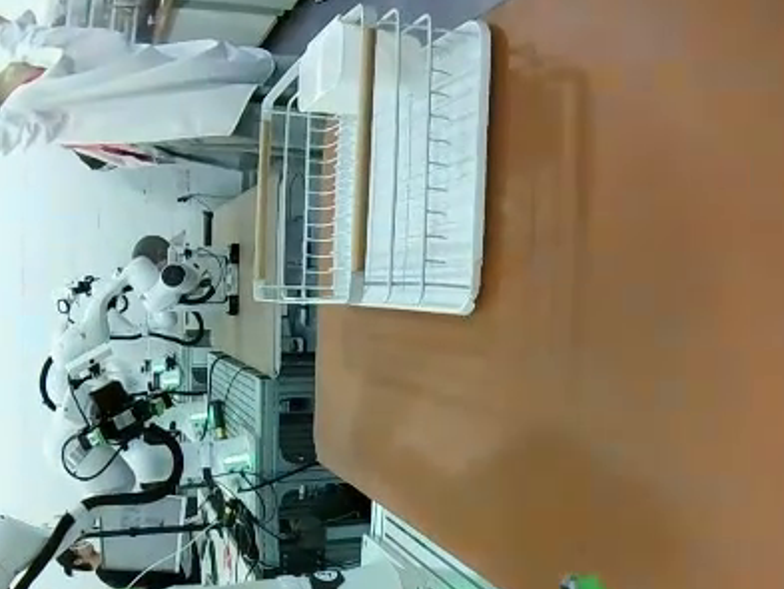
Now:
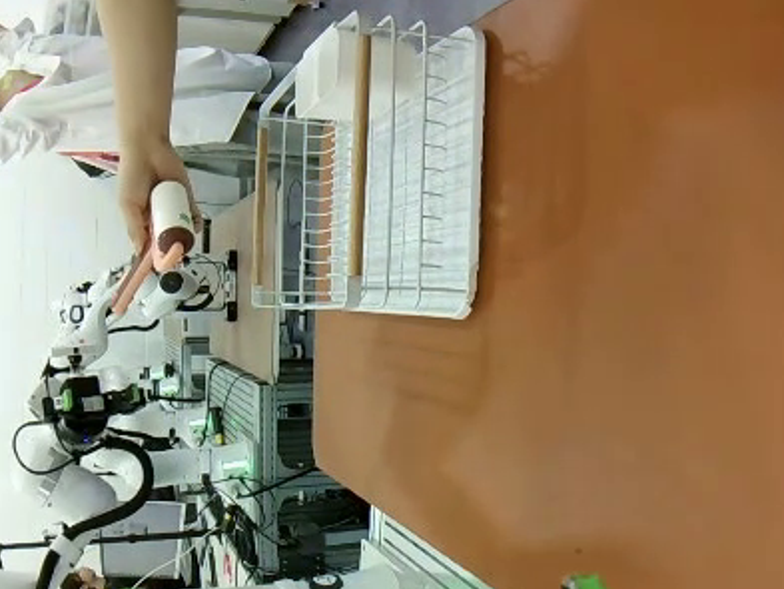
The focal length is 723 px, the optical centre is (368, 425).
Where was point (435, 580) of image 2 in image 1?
[437, 576]
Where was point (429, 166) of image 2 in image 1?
[433, 161]
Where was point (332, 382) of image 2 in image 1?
[333, 377]
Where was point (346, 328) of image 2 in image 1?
[348, 323]
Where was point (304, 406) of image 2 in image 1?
[305, 400]
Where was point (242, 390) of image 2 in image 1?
[243, 384]
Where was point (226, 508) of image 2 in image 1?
[227, 502]
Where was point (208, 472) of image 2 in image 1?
[209, 466]
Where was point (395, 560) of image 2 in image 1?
[397, 555]
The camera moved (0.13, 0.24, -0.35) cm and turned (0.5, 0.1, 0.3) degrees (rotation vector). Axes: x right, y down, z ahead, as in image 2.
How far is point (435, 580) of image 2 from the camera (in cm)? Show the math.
In image 1: (437, 576)
Lens distortion: small
Corrected for the turn = (437, 576) rotated by (-0.5, -0.1, -0.3) degrees = (437, 582)
Disparity in x = 437 − 435 = 2 px, too small to triangulate
Estimated depth ≈ 103.3 cm
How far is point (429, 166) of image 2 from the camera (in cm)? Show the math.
In image 1: (433, 161)
Lens distortion: too large to triangulate
Estimated depth ≈ 81.9 cm
